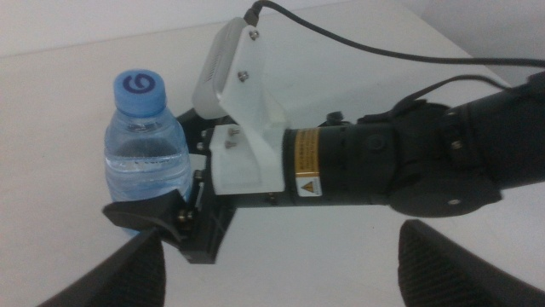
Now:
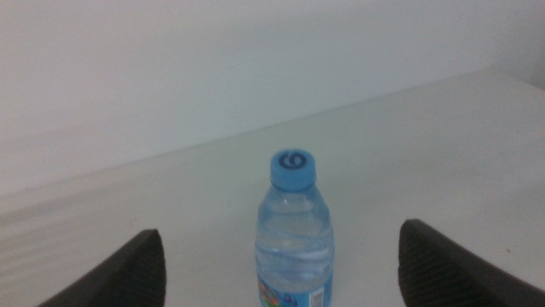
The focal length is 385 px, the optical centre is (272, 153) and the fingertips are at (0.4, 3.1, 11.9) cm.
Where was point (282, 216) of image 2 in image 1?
[131, 140]
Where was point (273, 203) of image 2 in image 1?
[121, 128]
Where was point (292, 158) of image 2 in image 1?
[138, 80]
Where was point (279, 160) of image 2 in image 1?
[124, 83]
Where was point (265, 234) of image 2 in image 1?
[114, 160]
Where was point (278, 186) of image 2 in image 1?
[125, 111]
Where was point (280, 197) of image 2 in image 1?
[128, 122]
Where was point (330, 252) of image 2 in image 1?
[187, 167]
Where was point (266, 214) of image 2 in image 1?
[115, 140]
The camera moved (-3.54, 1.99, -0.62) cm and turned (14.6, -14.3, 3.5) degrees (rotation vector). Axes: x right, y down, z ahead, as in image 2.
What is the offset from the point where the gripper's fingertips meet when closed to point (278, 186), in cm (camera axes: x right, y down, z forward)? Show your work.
In image 1: (125, 111)
Lens distortion: small
Corrected for the turn = (125, 111) rotated by (-14.6, 14.3, -3.5) degrees = (228, 215)
Parallax in x = 228 − 278 = -50 px
Pixels from centre = 228 − 272 = -44 px
Depth = (focal length × move right − pixels from centre × move ahead) / parallax = (385 × (-3.54) − (-44) × (-0.62)) / (-50) = (-1362.9 − 27.28) / (-50) = -1390.18 / (-50) = 27.8 cm
Right of the camera = (x − centre x) × depth / focal length = (278 − 272) × 27.8 / 385 = 0.4 cm
Down from the camera = (y − centre y) × depth / focal length = (186 − 153) × 27.8 / 385 = 2.4 cm
Offset = (right, down, depth) − fingertips = (0.4, 2.4, 27.8) − (0.4, 3.1, 11.9) = (0.0, -0.7, 15.9) cm
Would closing now pinch that exact spot? no
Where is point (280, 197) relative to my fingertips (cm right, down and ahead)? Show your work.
In image 1: (128, 122)
Lens distortion: small
Corrected for the turn = (128, 122) rotated by (-14.6, 14.3, -3.5) degrees = (231, 226)
Parallax in x = 231 − 280 = -49 px
Pixels from centre = 231 − 272 = -41 px
Depth = (focal length × move right − pixels from centre × move ahead) / parallax = (385 × (-3.54) − (-41) × (-0.62)) / (-49) = (-1362.9 − 25.42) / (-49) = -1388.32 / (-49) = 28.3 cm
Right of the camera = (x − centre x) × depth / focal length = (280 − 272) × 28.3 / 385 = 0.6 cm
Down from the camera = (y − centre y) × depth / focal length = (197 − 153) × 28.3 / 385 = 3.2 cm
Offset = (right, down, depth) − fingertips = (0.6, 3.2, 28.3) − (0.4, 3.1, 11.9) = (0.2, 0.1, 16.4) cm
Would closing now pinch that exact spot? no
